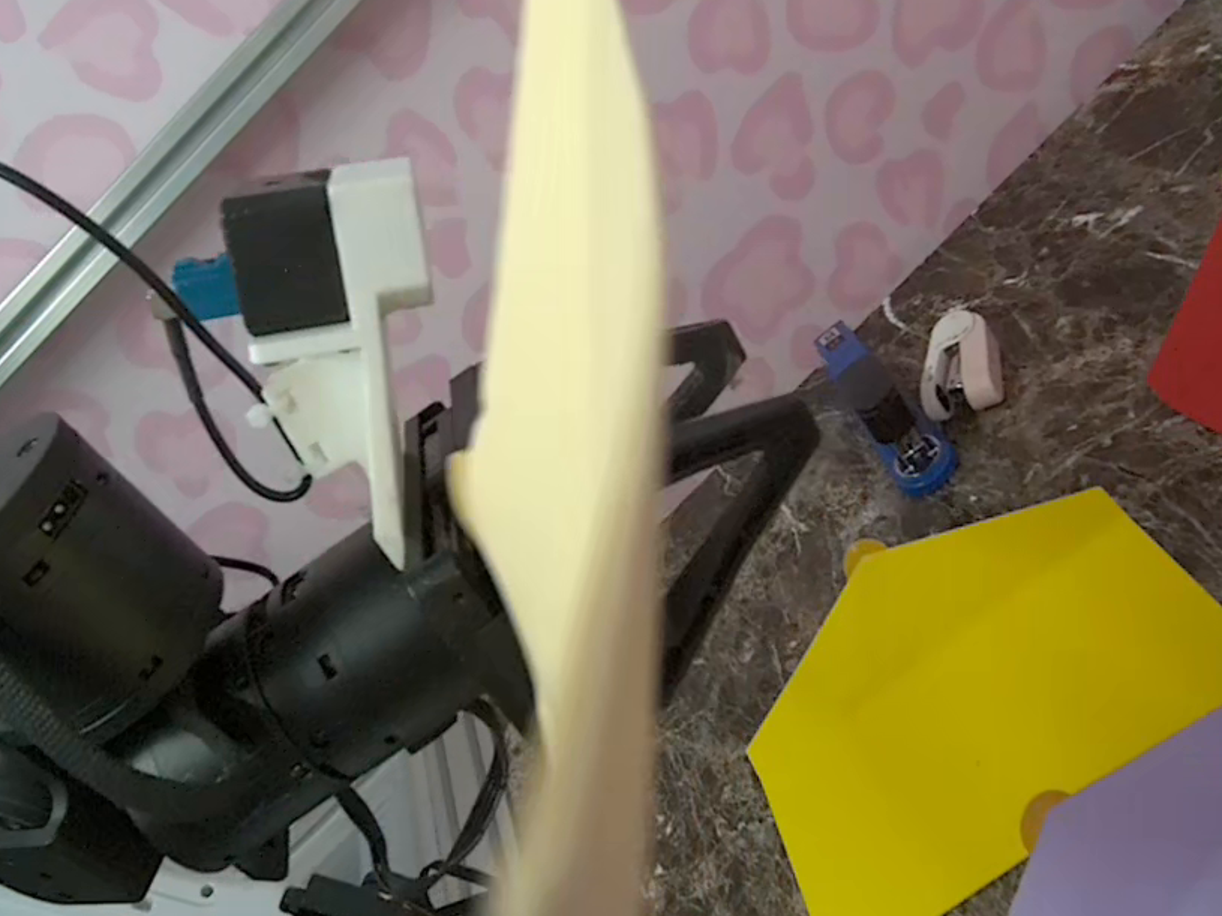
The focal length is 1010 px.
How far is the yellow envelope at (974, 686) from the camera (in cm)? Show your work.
Physical span ~ 21.8 cm
Opposite edges: (780, 831), (1160, 548)
Span in the image = sqrt((1160 - 780)**2 + (831 - 548)**2) = 474 px
Distance = focal length * physical span / span in the image = 1010 * 21.8 / 474 = 46.5 cm
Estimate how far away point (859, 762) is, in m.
0.50
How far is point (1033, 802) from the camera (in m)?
0.41
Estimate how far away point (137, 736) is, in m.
0.26
